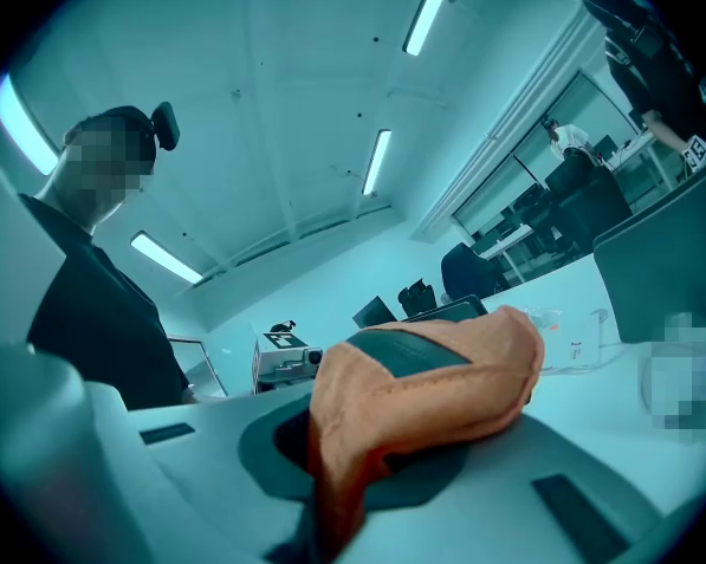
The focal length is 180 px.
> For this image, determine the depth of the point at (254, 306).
301.7 centimetres
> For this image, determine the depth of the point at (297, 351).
21.5 centimetres
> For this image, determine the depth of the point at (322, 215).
368.9 centimetres
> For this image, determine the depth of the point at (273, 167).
201.3 centimetres
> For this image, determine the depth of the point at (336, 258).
358.2 centimetres
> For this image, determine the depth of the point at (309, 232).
378.6 centimetres
